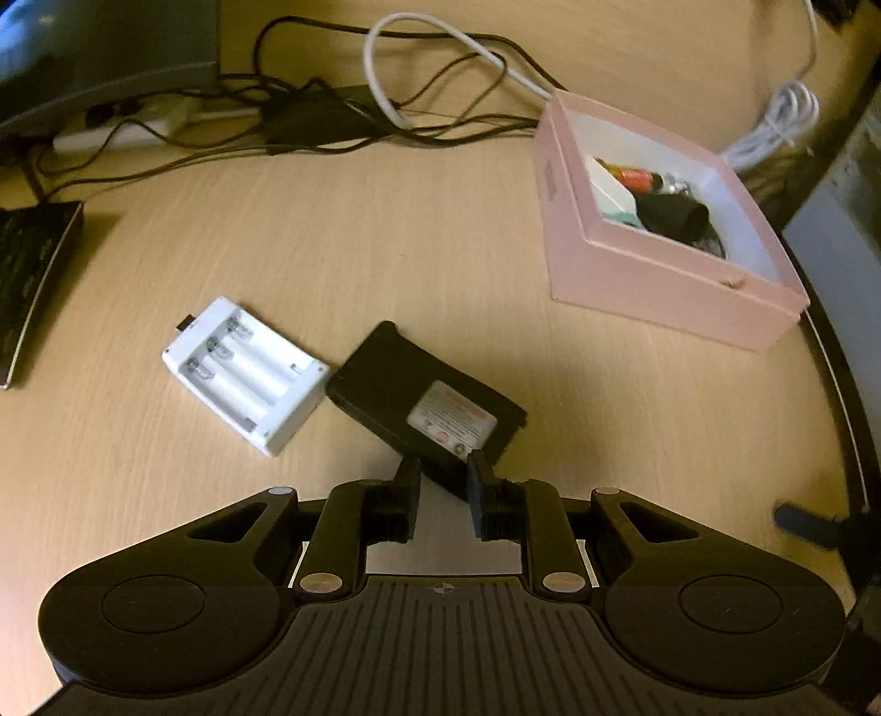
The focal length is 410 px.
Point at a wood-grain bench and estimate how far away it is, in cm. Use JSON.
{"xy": [386, 243], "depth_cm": 25.4}
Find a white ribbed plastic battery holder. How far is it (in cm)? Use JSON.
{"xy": [245, 375], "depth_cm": 18.3}
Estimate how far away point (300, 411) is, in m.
0.180
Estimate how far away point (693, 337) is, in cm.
26.0
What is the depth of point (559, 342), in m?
0.236
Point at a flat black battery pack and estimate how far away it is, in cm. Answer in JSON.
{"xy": [424, 400], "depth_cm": 19.0}
